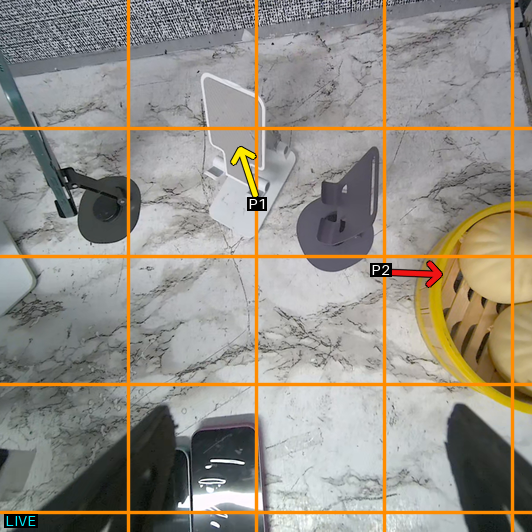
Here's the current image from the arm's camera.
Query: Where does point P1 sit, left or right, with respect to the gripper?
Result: Left.
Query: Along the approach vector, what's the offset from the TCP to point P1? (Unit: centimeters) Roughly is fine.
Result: Roughly 24 centimetres.
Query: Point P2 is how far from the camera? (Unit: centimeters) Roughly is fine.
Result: Roughly 25 centimetres.
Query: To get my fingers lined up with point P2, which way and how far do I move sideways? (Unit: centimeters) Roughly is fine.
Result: Right by 11 centimetres.
